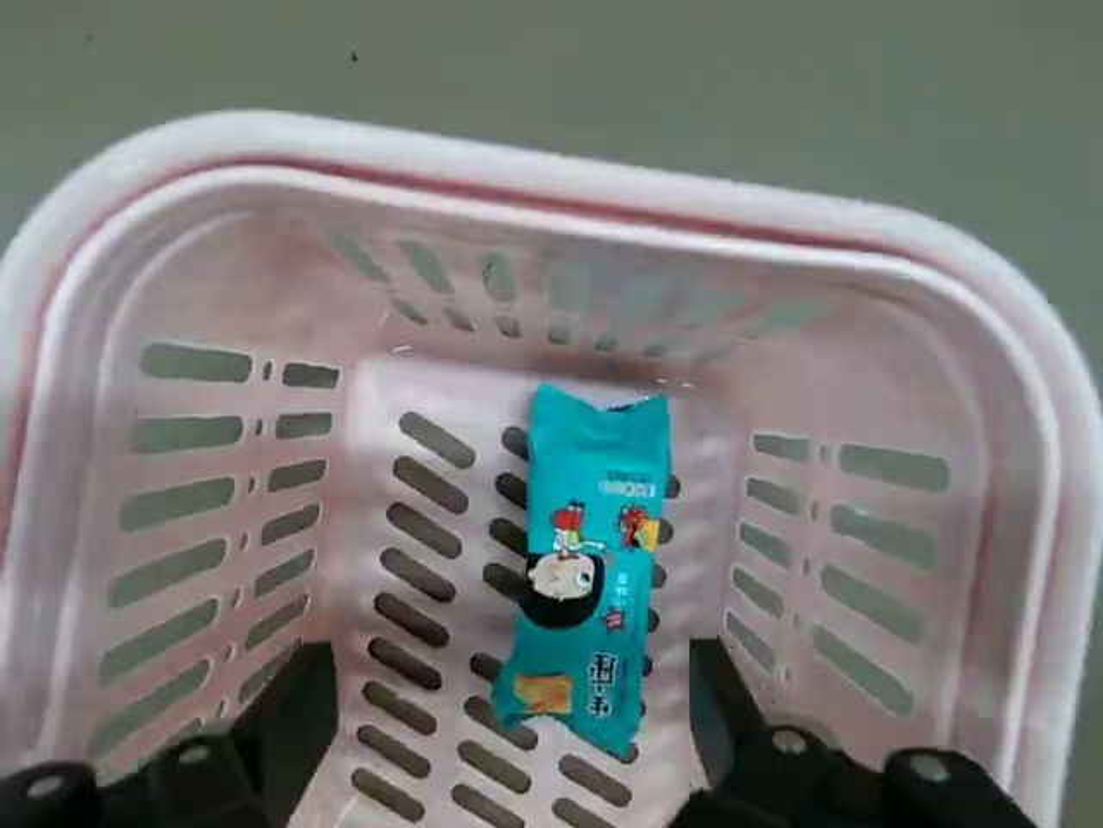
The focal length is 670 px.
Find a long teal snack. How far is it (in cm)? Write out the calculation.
Pixel: (590, 570)
Edge pixels: (564, 721), (601, 411)
Apparent size = sqrt((601 - 564)^2 + (721 - 411)^2) = 312 px
True size ≈ 11.0 cm
Depth = focal length * true size / apparent size = 670 * 11.0 / 312 = 23.6 cm
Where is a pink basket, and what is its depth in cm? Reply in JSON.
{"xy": [990, 294], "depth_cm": 11.5}
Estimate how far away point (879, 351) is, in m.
0.145
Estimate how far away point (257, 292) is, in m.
0.164
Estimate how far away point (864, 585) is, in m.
0.165
